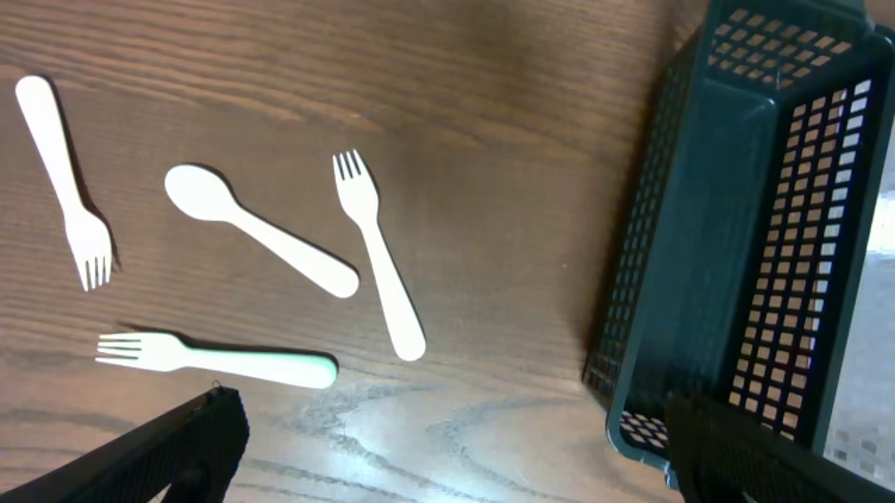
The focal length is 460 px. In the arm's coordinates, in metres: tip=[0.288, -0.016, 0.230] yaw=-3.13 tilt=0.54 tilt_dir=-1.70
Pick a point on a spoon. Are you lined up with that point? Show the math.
Spoon: at (200, 194)
Where the gripper would land: (422, 323)
Offset right in the picture ≈ -0.161 m
Offset up in the picture ≈ 0.091 m
Picture right, in the arm's axes = (cos(yaw), sin(yaw)) = (cos(-3.13), sin(-3.13)) = (-1.000, -0.012)
Picture up, in the arm's axes = (-sin(yaw), cos(yaw)) = (0.012, -1.000)
Move = offset right * picture right + offset up * picture up = -0.161 * (-1.000, -0.012) + 0.091 * (0.012, -1.000) = (0.162, -0.089) m
New position = tip + move = (0.288, -0.016) + (0.162, -0.089) = (0.450, -0.105) m
Distance to move = sqrt(0.162^2 + (-0.089)^2) = 0.185 m
Lined up (within 0.02 m)? 0.185 >= 0.02, so no
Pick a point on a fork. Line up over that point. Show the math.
Fork: at (86, 228)
Where the gripper would land: (422, 323)
Offset right in the picture ≈ -0.240 m
Offset up in the picture ≈ 0.065 m
Picture right, in the arm's axes = (cos(yaw), sin(yaw)) = (cos(-3.13), sin(-3.13)) = (-1.000, -0.012)
Picture up, in the arm's axes = (-sin(yaw), cos(yaw)) = (0.012, -1.000)
Move = offset right * picture right + offset up * picture up = -0.240 * (-1.000, -0.012) + 0.065 * (0.012, -1.000) = (0.241, -0.062) m
New position = tip + move = (0.288, -0.016) + (0.241, -0.062) = (0.529, -0.078) m
Distance to move = sqrt(0.241^2 + (-0.062)^2) = 0.249 m
Lined up already (within 0.02 m)? 0.249 >= 0.02, so no
